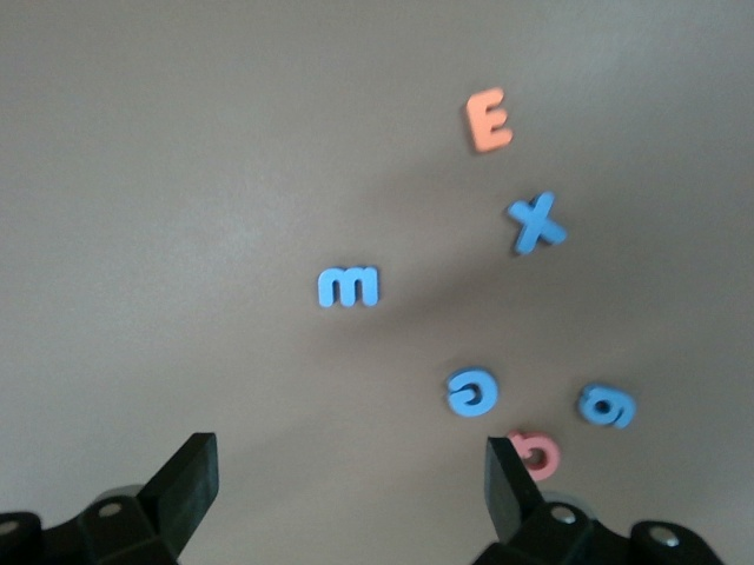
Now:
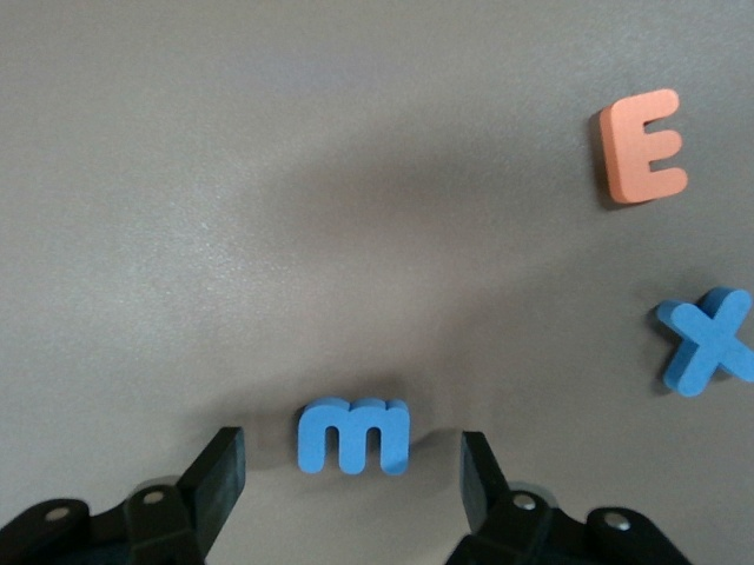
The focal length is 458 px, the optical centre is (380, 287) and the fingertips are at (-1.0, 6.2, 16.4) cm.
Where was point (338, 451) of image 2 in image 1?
[340, 294]
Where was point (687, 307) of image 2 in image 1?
[519, 204]
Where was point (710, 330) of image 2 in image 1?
[533, 216]
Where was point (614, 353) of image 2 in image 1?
[487, 234]
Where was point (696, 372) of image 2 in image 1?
[529, 240]
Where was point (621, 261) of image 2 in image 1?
[484, 183]
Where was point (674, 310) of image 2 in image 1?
[513, 206]
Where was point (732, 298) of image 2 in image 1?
[543, 196]
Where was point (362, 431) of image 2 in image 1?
[352, 282]
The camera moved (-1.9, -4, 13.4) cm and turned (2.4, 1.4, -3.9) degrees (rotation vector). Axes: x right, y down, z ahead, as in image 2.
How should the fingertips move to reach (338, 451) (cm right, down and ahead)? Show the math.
In image 1: (340, 294)
Lens distortion: small
Without the rotation = (340, 294) rotated by (-2.4, -1.4, 3.9) degrees = (328, 310)
Shift in y = 310 - 451 = -141 px
Pixels from centre = 310 - 287 = 23 px
Depth = (focal length · move down - pixels from centre · move ahead) / shift = (458 · (-4) - 23 · 13.4) / (-141) = (-1832 - 308.2) / (-141) = -2140.2 / (-141) = 15.2 cm
Right of the camera = (x - centre x) · depth / focal length = (338 - 380) · 15.2 / 458 = -1.4 cm
Down from the camera = (y - centre y) · depth / focal length = (451 - 287) · 15.2 / 458 = 5.4 cm
From the fingertips = (right, down, depth) - fingertips = (-1.4, 5.4, 15.2) - (-1.0, 6.2, 16.4) = (-0.4, -0.8, -1.2) cm
Between the fingers? yes
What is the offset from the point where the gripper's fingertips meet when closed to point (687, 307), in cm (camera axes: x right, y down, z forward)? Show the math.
In image 1: (519, 204)
Lens distortion: small
Without the rotation = (519, 204) rotated by (-2.4, -1.4, 3.9) degrees = (511, 233)
Shift in x = 511 - 687 = -176 px
Pixels from centre = 511 - 380 = 131 px
Depth = (focal length · move right - pixels from centre · move ahead) / shift = (458 · (-1.9) - 131 · 13.4) / (-176) = (-870.2 - 1755.4) / (-176) = -2625.6 / (-176) = 14.9 cm
Right of the camera = (x - centre x) · depth / focal length = (687 - 380) · 14.9 / 458 = 10.0 cm
Down from the camera = (y - centre y) · depth / focal length = (307 - 287) · 14.9 / 458 = 0.7 cm
From the fingertips = (right, down, depth) - fingertips = (10.0, 0.7, 14.9) - (-1.0, 6.2, 16.4) = (11.0, -5.5, -1.5) cm
Between the fingers? no
